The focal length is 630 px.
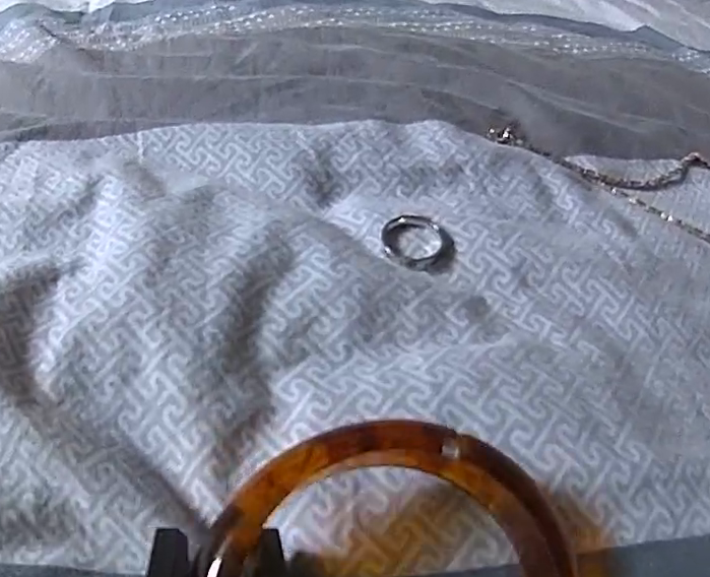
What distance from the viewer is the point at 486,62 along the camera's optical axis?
336 millimetres

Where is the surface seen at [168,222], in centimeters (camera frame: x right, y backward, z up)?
(-5.7, -18.6, 2.1)

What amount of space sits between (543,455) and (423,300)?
0.057 metres

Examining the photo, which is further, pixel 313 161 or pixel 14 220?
pixel 313 161

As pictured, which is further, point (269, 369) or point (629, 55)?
point (629, 55)

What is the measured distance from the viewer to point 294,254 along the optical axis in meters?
0.184

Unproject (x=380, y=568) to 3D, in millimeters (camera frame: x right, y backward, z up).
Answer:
(7, -116, -55)

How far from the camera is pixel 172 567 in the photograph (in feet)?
0.298

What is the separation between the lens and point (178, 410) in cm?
13.7

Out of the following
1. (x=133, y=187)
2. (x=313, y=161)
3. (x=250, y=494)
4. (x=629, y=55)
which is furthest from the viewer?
(x=629, y=55)

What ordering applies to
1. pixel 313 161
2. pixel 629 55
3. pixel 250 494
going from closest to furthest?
pixel 250 494, pixel 313 161, pixel 629 55

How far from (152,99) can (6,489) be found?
0.200m

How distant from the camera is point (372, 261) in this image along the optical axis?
0.187 metres

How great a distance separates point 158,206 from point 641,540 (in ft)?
0.551

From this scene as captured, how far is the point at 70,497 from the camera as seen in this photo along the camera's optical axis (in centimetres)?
11.7

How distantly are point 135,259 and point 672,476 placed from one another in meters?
0.159

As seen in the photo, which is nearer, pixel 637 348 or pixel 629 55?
pixel 637 348

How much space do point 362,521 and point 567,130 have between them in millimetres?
219

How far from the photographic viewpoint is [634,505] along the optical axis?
13.2 cm

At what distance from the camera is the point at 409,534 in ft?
0.400

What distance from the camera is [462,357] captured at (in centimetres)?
16.2

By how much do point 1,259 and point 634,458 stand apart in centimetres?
19.3

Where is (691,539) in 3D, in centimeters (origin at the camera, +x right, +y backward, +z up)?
(8.5, -12.7, -5.5)
